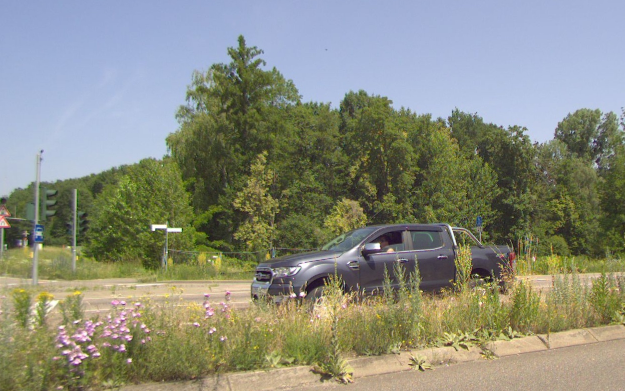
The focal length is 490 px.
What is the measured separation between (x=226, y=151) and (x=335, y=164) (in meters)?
20.0

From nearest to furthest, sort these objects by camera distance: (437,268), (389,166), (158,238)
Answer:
(437,268) → (158,238) → (389,166)

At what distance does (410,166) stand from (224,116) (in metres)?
22.7

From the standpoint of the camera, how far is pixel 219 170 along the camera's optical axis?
6403 centimetres

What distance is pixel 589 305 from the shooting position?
6.97 metres

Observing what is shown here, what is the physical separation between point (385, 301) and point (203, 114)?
175 ft

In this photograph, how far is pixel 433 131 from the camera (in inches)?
2228

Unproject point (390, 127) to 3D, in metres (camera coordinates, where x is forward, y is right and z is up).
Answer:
(53.01, 8.46, 7.12)

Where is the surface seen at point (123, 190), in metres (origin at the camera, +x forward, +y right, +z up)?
(35.79, -12.75, 0.29)

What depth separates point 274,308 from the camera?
18.2 ft

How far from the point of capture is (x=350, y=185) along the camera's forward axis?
7408 centimetres

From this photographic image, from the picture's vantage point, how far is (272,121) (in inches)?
1941

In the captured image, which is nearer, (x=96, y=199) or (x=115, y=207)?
(x=115, y=207)

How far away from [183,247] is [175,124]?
24.8 meters

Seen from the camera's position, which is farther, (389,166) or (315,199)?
(315,199)

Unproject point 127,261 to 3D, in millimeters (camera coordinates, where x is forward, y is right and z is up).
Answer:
(29995, -10557, -3739)

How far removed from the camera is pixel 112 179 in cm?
4037

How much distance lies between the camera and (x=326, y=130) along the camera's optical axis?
61.9 metres

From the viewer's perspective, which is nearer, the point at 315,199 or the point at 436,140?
the point at 436,140

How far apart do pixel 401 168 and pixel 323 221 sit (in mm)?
11723

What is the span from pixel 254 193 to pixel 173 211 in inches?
509

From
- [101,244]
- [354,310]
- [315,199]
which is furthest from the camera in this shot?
[315,199]

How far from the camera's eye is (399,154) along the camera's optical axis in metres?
55.1
